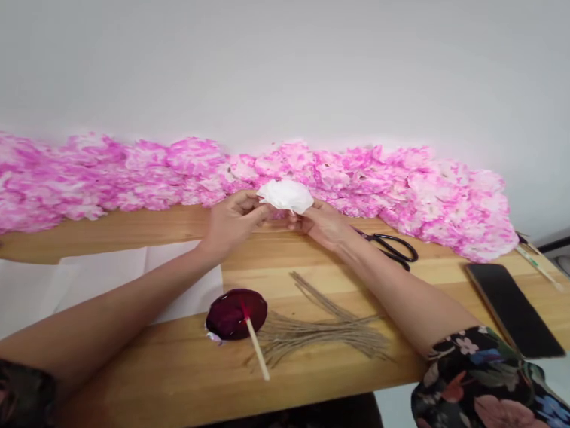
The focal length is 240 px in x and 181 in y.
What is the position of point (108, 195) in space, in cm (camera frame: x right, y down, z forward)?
(-26.0, -3.9, 38.2)

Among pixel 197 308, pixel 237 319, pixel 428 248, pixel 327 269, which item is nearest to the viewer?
pixel 237 319

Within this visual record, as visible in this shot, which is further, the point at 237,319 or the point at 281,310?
the point at 281,310

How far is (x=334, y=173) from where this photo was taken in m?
0.38

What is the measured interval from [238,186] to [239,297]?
214 mm

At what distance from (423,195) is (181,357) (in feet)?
1.41

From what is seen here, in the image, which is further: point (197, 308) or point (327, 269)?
point (327, 269)

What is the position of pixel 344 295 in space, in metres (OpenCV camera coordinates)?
(0.087, 0.152, 0.344)

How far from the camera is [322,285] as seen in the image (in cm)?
35.1

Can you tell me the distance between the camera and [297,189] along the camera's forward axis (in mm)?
313

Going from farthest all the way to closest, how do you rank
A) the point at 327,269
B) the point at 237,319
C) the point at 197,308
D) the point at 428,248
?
the point at 428,248, the point at 327,269, the point at 197,308, the point at 237,319

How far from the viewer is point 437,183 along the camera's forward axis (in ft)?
1.18

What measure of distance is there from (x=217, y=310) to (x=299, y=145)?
1.005ft

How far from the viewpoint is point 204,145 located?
35.2cm

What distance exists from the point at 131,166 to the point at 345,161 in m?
0.31

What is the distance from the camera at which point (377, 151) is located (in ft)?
1.17

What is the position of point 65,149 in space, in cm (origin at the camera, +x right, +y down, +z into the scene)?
(-27.8, -11.2, 32.8)

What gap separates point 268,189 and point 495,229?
41.9cm

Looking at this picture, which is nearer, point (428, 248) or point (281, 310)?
point (281, 310)

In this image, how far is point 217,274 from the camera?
358 millimetres

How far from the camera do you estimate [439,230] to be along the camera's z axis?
401 millimetres

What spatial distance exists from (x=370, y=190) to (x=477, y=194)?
20.9 centimetres

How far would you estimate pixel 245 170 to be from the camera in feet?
1.24
